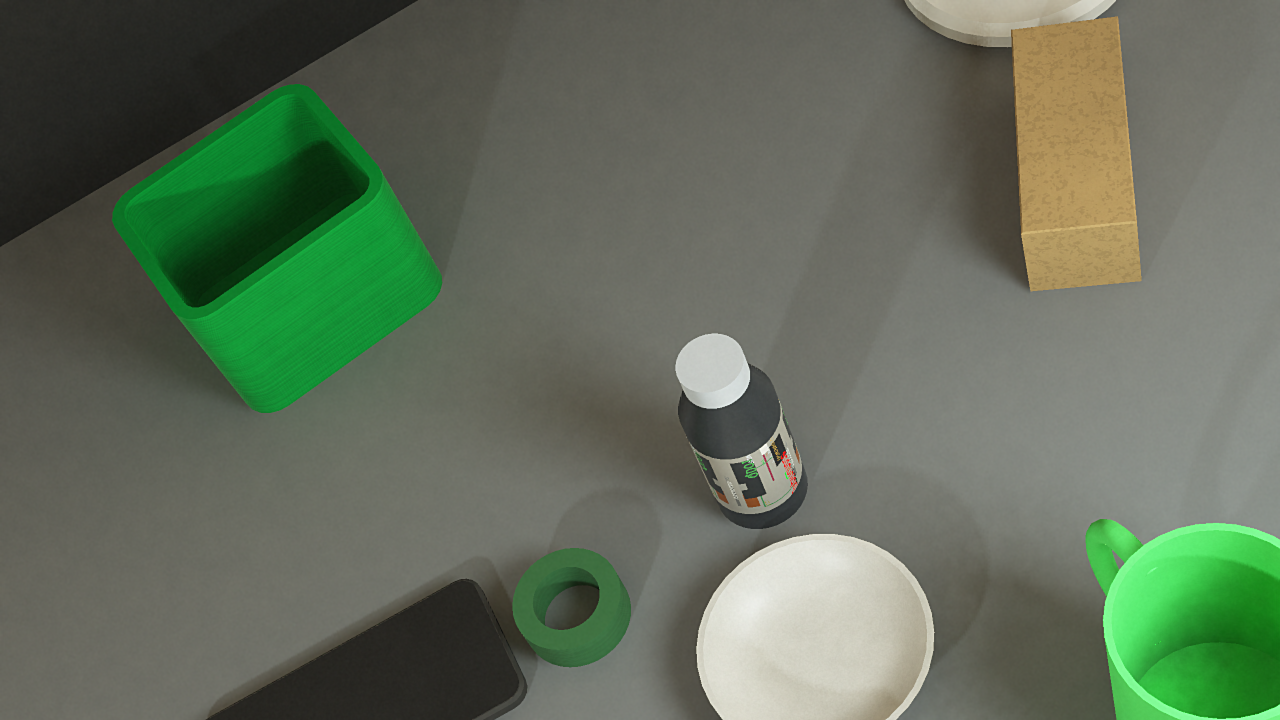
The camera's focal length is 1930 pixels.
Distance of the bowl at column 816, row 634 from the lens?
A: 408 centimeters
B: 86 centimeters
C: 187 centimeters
B

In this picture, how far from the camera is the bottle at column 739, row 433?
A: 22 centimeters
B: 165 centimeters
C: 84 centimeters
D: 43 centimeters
C

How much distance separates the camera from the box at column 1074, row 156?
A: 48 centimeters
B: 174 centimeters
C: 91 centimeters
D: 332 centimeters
C

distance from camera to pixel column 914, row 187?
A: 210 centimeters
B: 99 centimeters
B

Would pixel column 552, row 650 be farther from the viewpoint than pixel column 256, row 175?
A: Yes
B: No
B

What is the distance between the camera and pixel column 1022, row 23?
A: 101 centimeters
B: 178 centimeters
A

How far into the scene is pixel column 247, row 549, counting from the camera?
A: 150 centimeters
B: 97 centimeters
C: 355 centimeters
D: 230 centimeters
B

